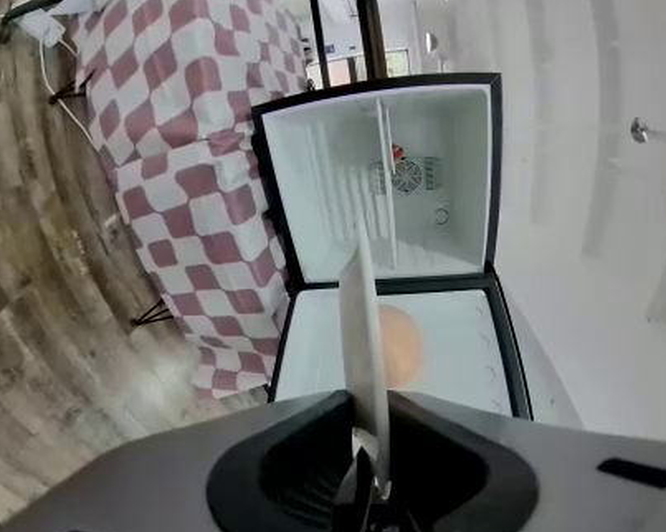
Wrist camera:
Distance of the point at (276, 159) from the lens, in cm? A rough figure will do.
47

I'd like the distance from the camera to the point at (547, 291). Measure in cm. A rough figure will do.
215

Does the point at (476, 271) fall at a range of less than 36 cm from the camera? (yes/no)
No.

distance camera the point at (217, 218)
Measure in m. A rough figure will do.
0.44

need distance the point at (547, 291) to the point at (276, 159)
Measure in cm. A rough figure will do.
303

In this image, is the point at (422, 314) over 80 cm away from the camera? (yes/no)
No.

